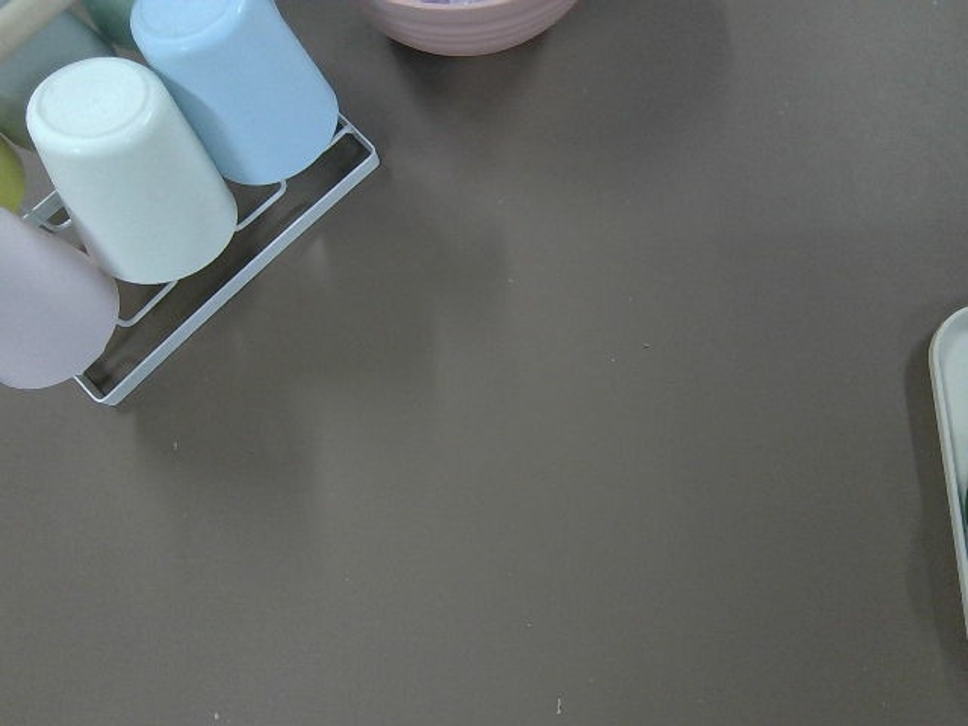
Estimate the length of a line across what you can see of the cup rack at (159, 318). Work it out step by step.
Physical span ≈ 23.2 cm
Opposite edges: (78, 381), (354, 128)
Span in pixels = √((354 - 78)² + (381 - 128)²) = 374 px
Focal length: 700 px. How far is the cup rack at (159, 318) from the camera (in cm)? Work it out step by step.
Depth = focal length × physical span / span in pixels = 700 × 23.2 / 374 = 43.4 cm
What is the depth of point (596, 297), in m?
0.428
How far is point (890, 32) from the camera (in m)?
0.457
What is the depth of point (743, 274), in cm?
42.7
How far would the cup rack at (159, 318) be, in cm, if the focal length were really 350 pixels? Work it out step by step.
Depth = focal length × physical span / span in pixels = 350 × 23.2 / 374 = 21.7 cm
